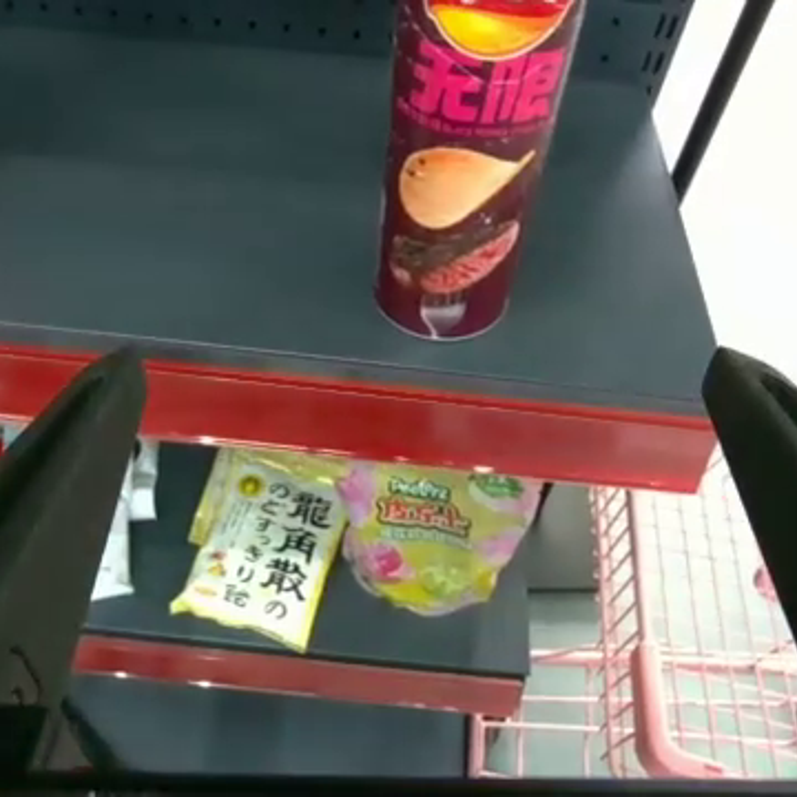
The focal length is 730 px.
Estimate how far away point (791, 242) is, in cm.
191.8
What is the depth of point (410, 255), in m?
0.31
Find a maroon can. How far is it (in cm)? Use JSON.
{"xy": [483, 56], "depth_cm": 23.4}
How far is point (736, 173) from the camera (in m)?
2.07
